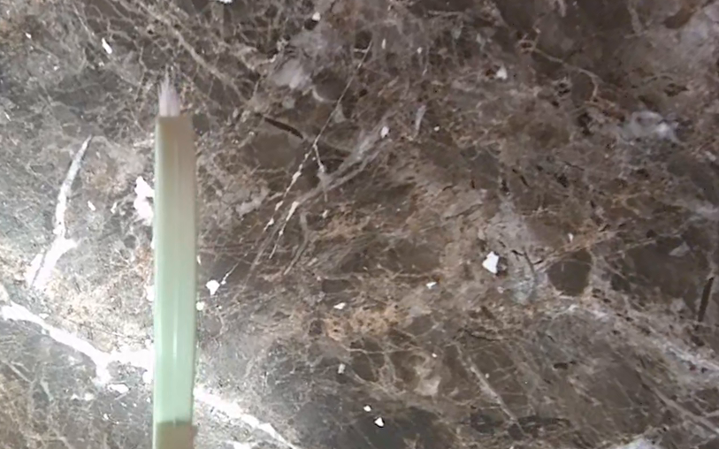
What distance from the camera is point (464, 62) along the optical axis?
26.2 centimetres

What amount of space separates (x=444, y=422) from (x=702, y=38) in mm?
160

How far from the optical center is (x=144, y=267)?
0.843 ft

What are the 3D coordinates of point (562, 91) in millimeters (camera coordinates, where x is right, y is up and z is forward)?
(69, 44, 268)

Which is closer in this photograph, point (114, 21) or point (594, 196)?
point (114, 21)

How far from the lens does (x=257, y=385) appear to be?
10.60 inches

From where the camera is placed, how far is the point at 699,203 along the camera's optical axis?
0.279 meters

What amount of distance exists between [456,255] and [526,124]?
0.052 metres

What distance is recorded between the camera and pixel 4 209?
246 millimetres

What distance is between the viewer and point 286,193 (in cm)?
26.0

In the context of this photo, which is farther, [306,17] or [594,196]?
[594,196]

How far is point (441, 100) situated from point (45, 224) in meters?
0.174

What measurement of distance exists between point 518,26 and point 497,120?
0.102ft

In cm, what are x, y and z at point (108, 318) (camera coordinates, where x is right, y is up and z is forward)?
(-11.5, -4.0, 25.8)

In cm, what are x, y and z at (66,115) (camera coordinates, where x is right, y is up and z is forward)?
(-12.6, 4.6, 24.5)

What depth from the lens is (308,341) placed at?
269 mm

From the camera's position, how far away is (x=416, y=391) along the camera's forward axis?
27.7 centimetres

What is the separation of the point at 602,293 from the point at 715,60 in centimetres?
8.4

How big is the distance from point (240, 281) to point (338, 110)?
7.7 cm

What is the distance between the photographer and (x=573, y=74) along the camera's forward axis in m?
0.267
